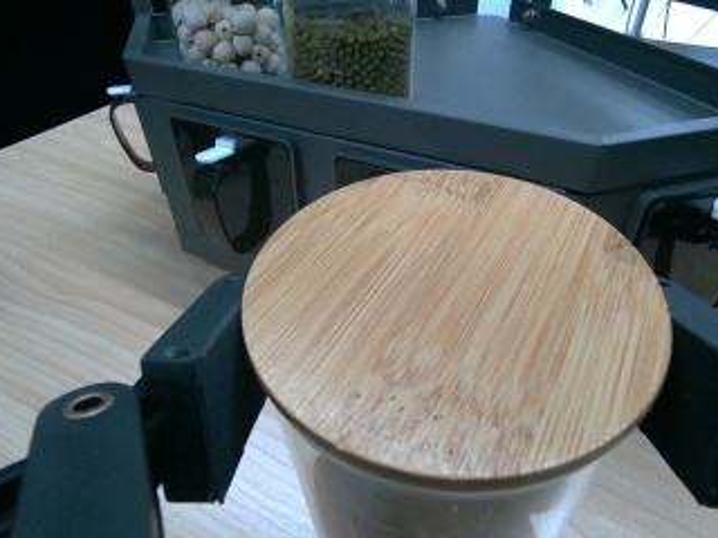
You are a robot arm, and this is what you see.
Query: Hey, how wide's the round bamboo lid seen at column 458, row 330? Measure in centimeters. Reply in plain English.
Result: The true width of the round bamboo lid seen at column 458, row 330 is 5.4 centimeters.
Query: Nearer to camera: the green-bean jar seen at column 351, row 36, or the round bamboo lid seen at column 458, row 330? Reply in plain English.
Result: The green-bean jar seen at column 351, row 36 and the round bamboo lid seen at column 458, row 330 differ in depth, and the closer of them is the round bamboo lid.
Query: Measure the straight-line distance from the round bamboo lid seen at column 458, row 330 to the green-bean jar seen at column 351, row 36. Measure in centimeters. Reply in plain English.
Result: The Euclidean distance from the round bamboo lid seen at column 458, row 330 to the green-bean jar seen at column 351, row 36 measures 19.8 centimeters.
